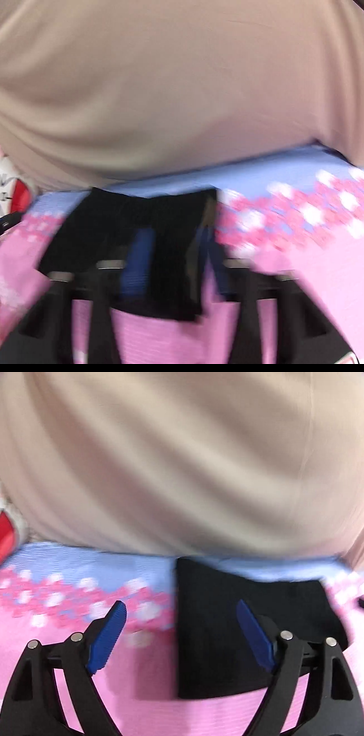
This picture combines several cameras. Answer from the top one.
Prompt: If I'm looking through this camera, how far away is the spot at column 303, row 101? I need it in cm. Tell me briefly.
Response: 18.2 cm.

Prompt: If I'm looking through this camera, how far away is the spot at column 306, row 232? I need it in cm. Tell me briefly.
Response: 18.7 cm.

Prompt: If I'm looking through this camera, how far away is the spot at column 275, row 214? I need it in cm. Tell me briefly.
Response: 22.8 cm.

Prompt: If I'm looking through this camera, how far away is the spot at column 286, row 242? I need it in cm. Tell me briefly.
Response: 18.9 cm.

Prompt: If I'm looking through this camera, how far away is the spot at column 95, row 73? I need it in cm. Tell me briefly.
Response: 16.8 cm.

